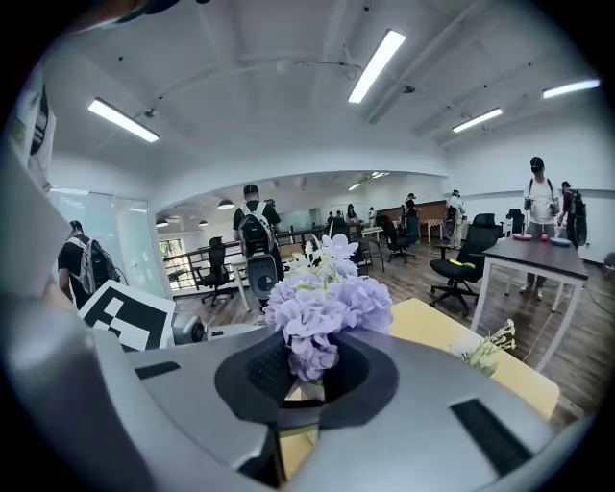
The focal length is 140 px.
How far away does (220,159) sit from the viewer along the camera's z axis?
2.594m

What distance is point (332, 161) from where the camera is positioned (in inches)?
118.43

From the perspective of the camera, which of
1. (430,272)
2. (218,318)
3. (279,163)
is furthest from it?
(279,163)

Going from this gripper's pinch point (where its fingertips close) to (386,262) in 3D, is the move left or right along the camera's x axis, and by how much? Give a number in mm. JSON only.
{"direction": "right", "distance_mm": 1951}

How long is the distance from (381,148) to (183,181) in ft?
16.234

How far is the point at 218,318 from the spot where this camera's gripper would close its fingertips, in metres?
2.483

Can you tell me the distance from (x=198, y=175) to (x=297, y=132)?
95.52 inches

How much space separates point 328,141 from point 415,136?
9.924 feet

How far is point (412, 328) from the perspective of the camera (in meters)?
0.408

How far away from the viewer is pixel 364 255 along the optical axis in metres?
2.718

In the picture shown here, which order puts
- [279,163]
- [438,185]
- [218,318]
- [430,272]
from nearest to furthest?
[218,318] → [430,272] → [279,163] → [438,185]

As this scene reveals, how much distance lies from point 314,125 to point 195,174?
2.946 m

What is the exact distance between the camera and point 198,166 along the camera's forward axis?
252.3cm

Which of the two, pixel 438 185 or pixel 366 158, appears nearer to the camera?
pixel 366 158

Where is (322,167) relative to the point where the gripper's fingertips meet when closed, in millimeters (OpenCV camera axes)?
(300, -1880, 2885)

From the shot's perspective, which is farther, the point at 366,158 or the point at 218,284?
the point at 366,158

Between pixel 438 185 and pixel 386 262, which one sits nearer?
pixel 386 262

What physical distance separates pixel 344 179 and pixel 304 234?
414.4 cm

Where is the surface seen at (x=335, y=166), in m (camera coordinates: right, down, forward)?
(0.608, -1.892, 3.035)

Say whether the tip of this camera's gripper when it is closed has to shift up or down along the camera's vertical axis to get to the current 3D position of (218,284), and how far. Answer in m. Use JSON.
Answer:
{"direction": "down", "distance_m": 0.614}

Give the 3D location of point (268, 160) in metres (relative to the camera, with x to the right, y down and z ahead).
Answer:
(-0.877, -1.904, 2.787)

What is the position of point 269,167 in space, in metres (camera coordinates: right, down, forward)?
(-0.850, -1.747, 2.810)

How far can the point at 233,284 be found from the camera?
3.020 metres

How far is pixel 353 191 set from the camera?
5.960 m

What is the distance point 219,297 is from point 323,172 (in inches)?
138.60

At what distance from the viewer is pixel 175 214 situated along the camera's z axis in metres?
4.602

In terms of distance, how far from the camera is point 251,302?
7.739 feet
